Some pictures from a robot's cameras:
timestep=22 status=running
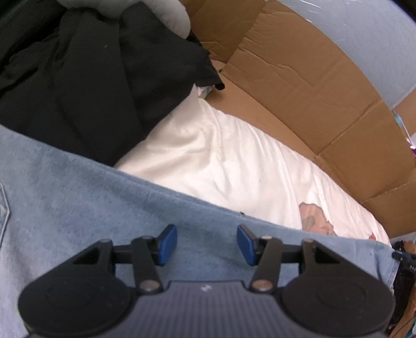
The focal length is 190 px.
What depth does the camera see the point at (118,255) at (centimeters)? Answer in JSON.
{"answer_cm": 8.8}

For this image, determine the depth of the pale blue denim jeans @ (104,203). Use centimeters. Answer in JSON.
{"answer_cm": 13.0}

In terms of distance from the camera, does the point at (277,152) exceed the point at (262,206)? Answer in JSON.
{"answer": true}

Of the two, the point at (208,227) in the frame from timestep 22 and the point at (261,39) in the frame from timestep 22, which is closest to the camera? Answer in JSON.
{"answer": "point at (208,227) in the frame from timestep 22"}

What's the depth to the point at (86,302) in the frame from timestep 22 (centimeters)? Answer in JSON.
{"answer_cm": 4.2}

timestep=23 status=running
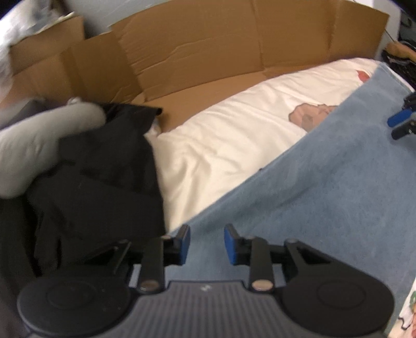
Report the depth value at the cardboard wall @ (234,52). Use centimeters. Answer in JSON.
{"answer_cm": 38.2}

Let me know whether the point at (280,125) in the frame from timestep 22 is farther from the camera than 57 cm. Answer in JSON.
{"answer": false}

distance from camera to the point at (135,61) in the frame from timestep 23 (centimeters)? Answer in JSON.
{"answer_cm": 34.8}

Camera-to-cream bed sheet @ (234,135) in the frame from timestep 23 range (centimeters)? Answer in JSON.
{"answer_cm": 28.4}

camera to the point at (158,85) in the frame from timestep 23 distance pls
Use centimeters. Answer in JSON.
{"answer_cm": 41.5}

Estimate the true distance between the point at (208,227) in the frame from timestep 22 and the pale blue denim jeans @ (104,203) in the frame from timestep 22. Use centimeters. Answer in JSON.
{"answer_cm": 9.2}

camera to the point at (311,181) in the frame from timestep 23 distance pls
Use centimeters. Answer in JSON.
{"answer_cm": 21.3}

